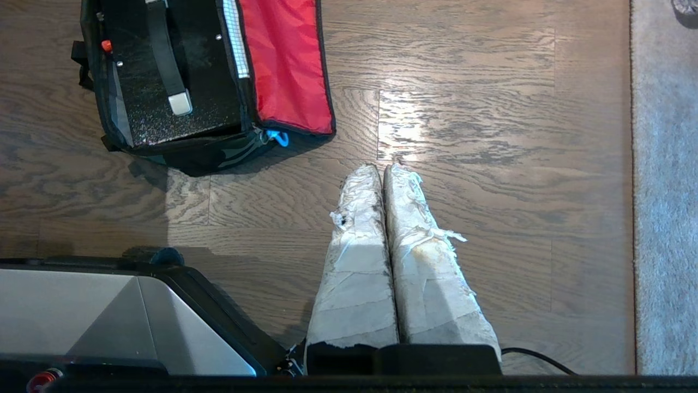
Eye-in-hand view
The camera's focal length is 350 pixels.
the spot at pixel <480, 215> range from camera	59.1 cm
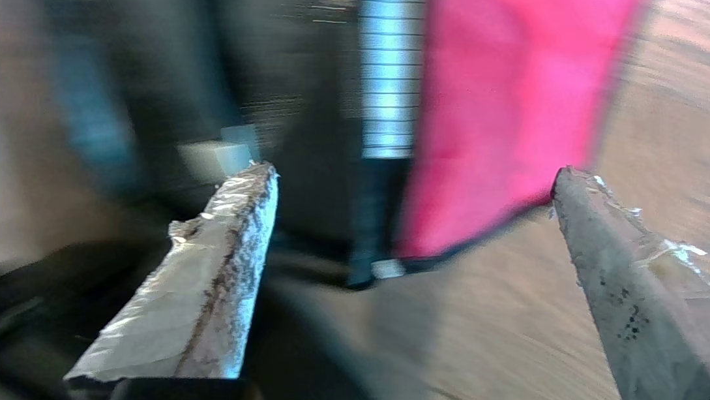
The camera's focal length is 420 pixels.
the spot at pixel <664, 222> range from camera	27.7 cm
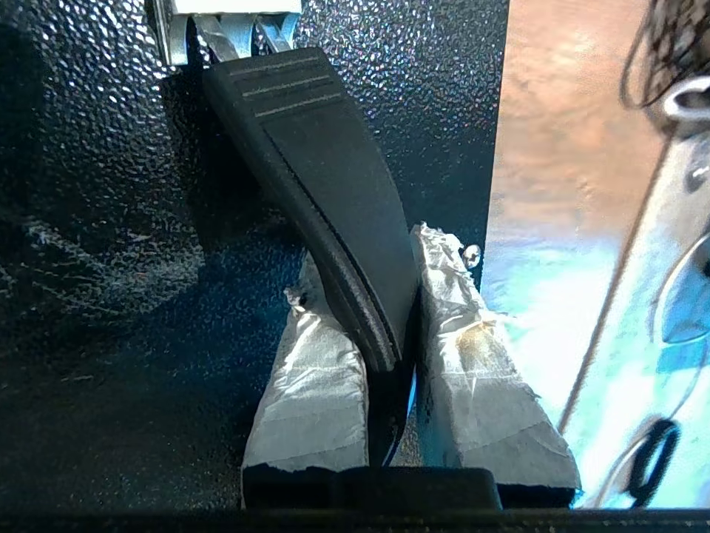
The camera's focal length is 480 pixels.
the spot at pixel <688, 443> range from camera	122.2 cm
